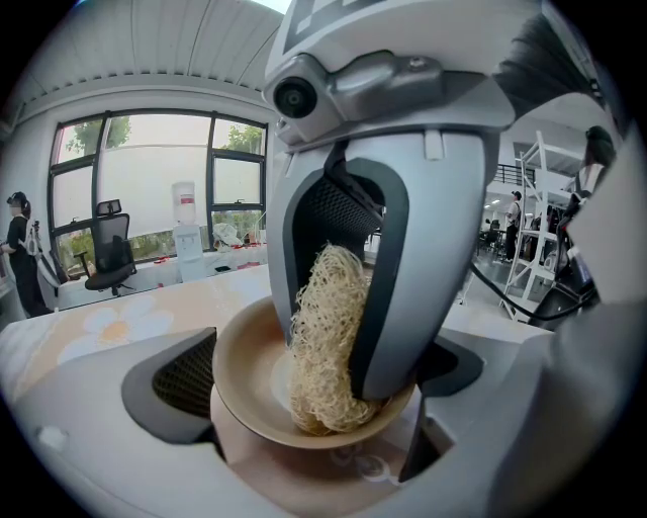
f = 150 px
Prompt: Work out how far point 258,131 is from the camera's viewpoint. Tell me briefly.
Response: 214 cm from the camera.

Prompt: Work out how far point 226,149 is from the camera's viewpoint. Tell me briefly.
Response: 189 cm from the camera.

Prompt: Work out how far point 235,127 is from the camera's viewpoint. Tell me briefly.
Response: 187 cm from the camera.

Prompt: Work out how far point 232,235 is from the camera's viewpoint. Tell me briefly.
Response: 214 cm from the camera.

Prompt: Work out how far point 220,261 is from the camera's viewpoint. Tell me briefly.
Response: 191 cm from the camera.

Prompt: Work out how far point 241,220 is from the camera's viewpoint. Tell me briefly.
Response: 234 cm from the camera.

